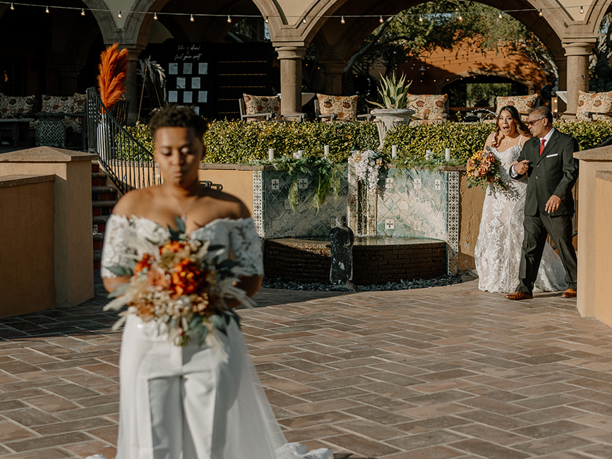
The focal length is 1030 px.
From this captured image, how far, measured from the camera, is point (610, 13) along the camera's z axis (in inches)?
1221

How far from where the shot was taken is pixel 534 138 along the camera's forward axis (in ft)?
32.1

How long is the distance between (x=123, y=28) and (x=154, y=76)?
125 inches

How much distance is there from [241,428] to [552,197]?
19.9 feet

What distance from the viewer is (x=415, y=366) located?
275 inches

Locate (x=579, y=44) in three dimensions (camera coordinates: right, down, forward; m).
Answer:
(5.08, -3.44, 19.08)

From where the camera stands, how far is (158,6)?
20336 millimetres

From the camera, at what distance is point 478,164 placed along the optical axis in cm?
1004

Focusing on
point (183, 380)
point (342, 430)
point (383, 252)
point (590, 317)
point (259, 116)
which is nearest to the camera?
point (183, 380)

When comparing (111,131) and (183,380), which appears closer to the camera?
(183,380)

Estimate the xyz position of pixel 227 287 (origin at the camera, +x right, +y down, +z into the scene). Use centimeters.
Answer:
(-27, 20, 357)

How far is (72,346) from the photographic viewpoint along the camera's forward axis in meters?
7.65

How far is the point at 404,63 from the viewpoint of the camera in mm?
32724

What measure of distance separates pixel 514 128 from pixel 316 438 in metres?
5.70

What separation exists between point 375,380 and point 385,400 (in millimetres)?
476

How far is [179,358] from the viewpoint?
11.8ft

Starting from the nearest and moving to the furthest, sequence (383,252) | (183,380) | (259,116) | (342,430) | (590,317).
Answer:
(183,380), (342,430), (590,317), (383,252), (259,116)

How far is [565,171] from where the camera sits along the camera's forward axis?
9.40 m

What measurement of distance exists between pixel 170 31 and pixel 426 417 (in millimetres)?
20592

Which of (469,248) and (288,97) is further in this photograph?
(288,97)

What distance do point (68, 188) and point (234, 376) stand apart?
602 cm

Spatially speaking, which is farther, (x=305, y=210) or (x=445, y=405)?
(x=305, y=210)

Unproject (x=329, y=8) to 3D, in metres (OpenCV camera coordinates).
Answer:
(0.45, -4.22, 19.70)
